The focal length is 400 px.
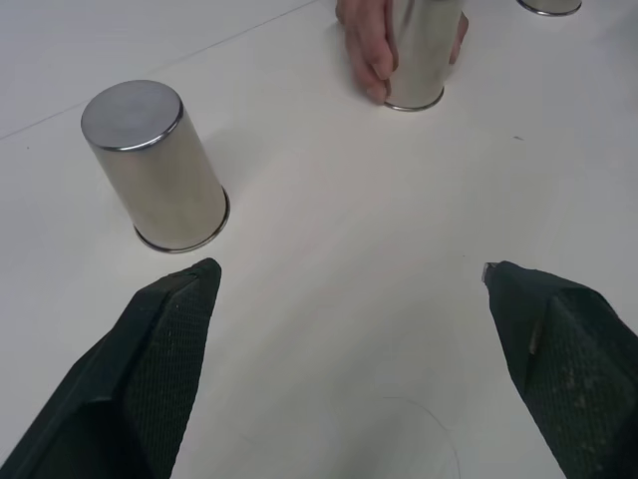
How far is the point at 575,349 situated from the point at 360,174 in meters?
0.20

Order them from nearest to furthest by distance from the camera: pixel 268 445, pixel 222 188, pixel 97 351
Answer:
pixel 97 351 → pixel 268 445 → pixel 222 188

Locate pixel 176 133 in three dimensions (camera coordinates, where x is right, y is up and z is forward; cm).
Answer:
(-6.6, 5.0, 18.1)

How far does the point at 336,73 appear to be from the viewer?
0.31 metres

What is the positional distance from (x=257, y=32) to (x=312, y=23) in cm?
4.9

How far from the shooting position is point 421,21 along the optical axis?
0.809ft

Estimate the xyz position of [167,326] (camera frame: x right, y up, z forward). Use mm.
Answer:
(-27, -15, 69)

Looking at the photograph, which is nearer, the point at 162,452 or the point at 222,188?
the point at 162,452

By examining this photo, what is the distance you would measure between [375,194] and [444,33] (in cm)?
11.7

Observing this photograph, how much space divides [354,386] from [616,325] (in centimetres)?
14.1

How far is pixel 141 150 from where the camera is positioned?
0.17 metres

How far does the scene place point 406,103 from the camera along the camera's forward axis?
28.7 centimetres

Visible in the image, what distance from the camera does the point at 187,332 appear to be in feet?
0.26

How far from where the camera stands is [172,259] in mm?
231

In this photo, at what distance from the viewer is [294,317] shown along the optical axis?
20.8 centimetres

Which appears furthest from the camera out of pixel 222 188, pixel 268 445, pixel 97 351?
pixel 222 188

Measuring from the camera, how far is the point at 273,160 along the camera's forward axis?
26.4 centimetres

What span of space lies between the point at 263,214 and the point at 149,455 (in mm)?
188

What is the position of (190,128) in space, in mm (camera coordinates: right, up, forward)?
(-63, 56, 194)

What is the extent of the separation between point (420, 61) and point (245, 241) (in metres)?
0.17

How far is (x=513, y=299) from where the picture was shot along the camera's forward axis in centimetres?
8.4

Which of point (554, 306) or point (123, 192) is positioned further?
point (123, 192)

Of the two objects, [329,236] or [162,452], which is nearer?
[162,452]
